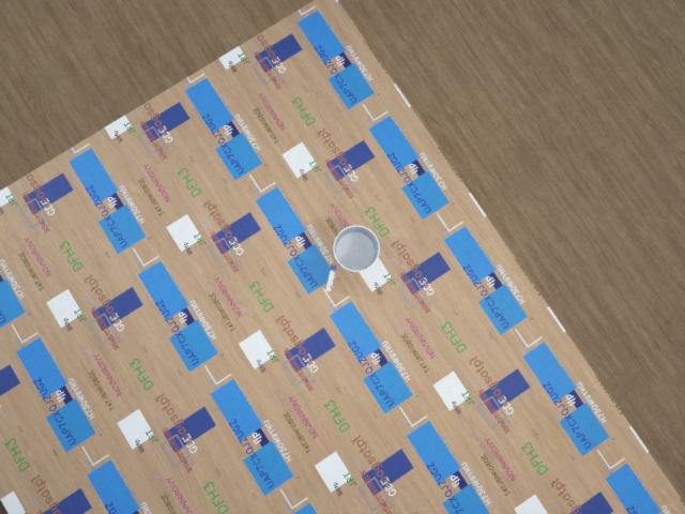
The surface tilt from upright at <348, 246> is 90 deg.
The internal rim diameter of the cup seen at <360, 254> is 0.071 m.
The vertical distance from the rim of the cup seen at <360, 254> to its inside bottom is 0.053 m.
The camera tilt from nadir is 4 deg.
